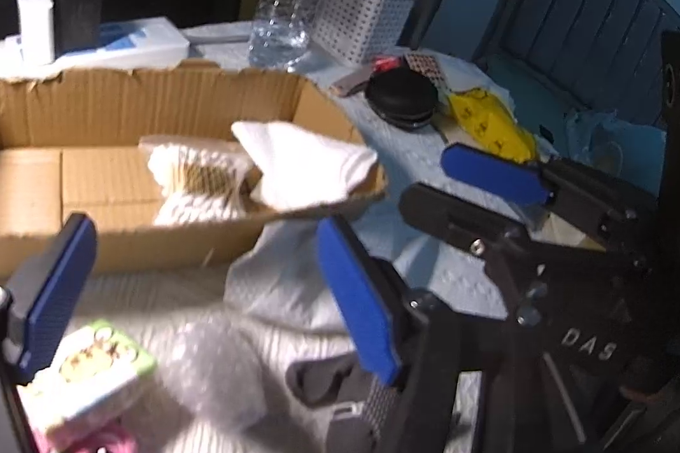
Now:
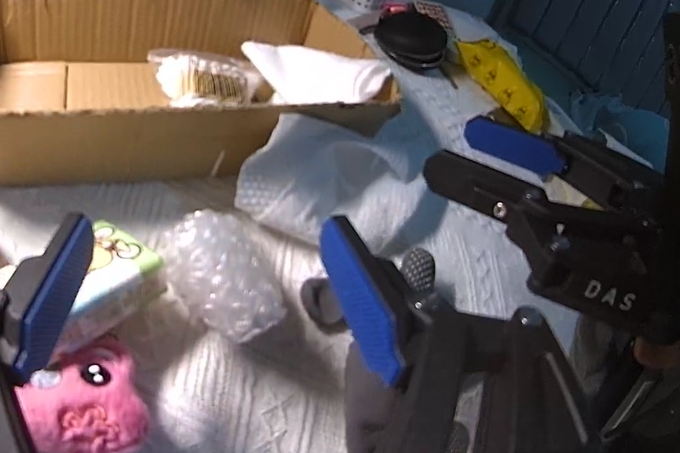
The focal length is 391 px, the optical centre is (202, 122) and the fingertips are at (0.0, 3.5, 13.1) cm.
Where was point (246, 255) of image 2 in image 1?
[235, 342]
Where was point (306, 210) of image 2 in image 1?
[292, 300]
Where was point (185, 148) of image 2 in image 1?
[176, 248]
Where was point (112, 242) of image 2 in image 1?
[112, 344]
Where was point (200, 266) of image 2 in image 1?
[193, 358]
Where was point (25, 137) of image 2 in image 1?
[25, 251]
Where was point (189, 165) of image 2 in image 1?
[181, 259]
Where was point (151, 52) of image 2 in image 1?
[143, 139]
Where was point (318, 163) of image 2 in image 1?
[303, 255]
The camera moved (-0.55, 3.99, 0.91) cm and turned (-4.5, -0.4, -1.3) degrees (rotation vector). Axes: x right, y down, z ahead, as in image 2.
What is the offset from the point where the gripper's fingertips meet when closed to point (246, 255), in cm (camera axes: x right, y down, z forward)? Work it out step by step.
Match in image 1: (235, 342)
Lens distortion: too large to triangulate
Depth: about 13.9 cm
Right of the camera: about 1.6 cm
Down from the camera: about 5.0 cm
Offset = (right, down, depth) - fingertips = (1.6, 5.0, 13.9) - (0.0, 3.5, 13.1) = (1.6, 1.5, 0.8) cm
Between the fingers? maybe
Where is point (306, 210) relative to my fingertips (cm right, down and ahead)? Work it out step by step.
Match in image 1: (292, 300)
Lens distortion: too large to triangulate
Depth: about 20.0 cm
Right of the camera: about 5.5 cm
Down from the camera: about 4.8 cm
Offset = (right, down, depth) - fingertips = (5.5, 4.8, 20.0) - (0.0, 3.5, 13.1) = (5.5, 1.3, 6.9) cm
Between the fingers? no
